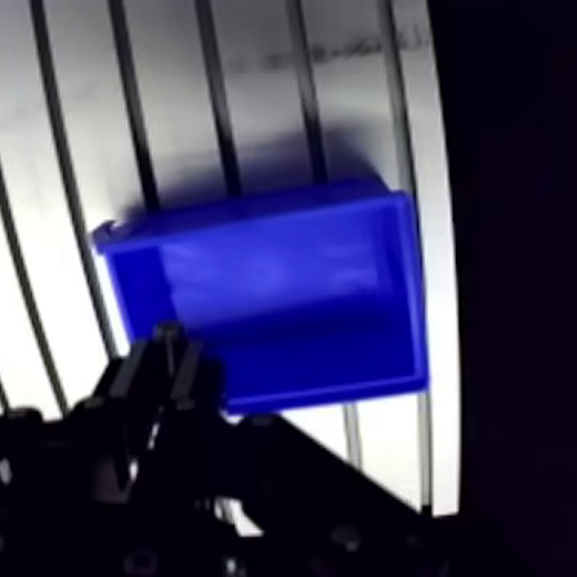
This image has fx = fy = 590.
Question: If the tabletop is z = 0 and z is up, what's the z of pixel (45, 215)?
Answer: 0.000m

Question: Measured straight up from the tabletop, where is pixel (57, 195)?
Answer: 0.000m

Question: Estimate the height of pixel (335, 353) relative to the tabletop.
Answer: 0.042m

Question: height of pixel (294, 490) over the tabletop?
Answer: 0.248m

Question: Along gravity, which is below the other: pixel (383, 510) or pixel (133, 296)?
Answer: Pixel (133, 296)

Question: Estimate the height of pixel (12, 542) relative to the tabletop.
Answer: 0.275m

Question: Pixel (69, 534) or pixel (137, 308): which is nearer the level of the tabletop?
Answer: Pixel (137, 308)

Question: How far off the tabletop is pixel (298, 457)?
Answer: 0.240m

